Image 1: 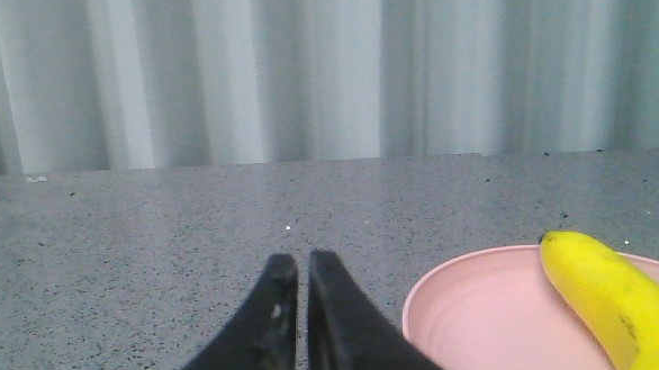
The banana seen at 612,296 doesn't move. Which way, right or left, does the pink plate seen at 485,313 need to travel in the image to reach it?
right
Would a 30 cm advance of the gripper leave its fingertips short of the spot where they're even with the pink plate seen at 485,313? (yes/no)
no
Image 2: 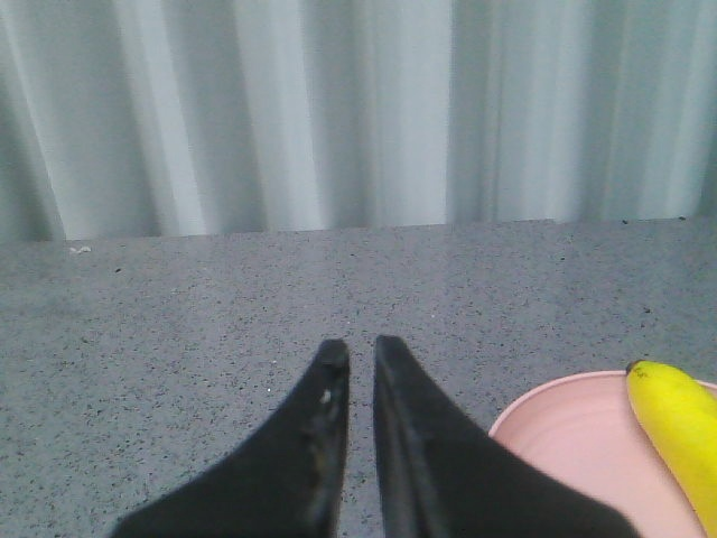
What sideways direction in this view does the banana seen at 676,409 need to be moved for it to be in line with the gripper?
left
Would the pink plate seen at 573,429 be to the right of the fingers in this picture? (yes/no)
yes
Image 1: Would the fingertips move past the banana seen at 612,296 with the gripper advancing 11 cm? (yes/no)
no
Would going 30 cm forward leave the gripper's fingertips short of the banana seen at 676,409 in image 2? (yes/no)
no
